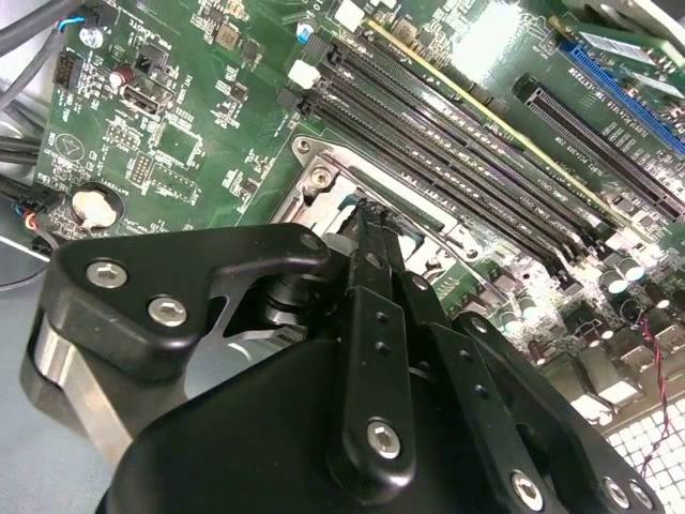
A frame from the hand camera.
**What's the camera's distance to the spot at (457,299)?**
The spot at (457,299) sits about 8.7in away.

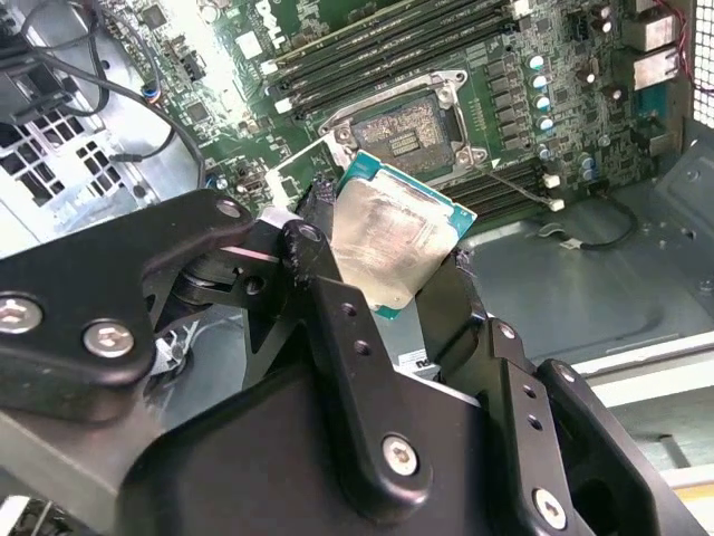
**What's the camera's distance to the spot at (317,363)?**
The spot at (317,363) sits about 3.0in away.

